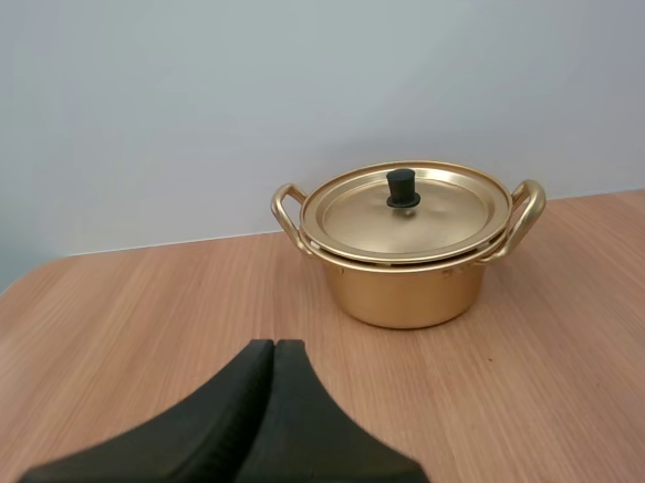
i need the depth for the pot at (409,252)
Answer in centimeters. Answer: about 29.7 cm
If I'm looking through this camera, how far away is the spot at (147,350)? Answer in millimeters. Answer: about 349 mm
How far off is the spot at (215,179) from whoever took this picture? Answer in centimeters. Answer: about 47.4 cm
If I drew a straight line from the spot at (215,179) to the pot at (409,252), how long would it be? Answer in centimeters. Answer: about 26.2 cm
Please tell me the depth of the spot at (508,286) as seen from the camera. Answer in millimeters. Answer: about 363 mm
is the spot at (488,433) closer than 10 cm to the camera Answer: no
